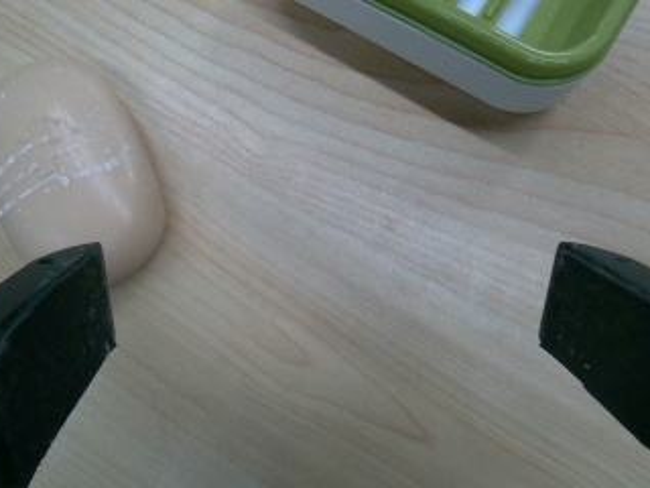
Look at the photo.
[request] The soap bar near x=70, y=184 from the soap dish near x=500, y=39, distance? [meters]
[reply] Around 0.147 meters, point to point.
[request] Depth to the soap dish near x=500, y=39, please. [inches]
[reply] It's 5.6 inches away.
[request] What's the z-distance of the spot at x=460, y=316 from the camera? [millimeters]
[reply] About 158 millimeters from the camera.
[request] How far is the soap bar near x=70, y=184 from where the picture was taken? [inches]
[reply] Roughly 5.6 inches from the viewpoint.
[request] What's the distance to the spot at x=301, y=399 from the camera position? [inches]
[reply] Roughly 6.0 inches from the viewpoint.
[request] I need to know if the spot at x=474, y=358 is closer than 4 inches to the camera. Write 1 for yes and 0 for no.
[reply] 0
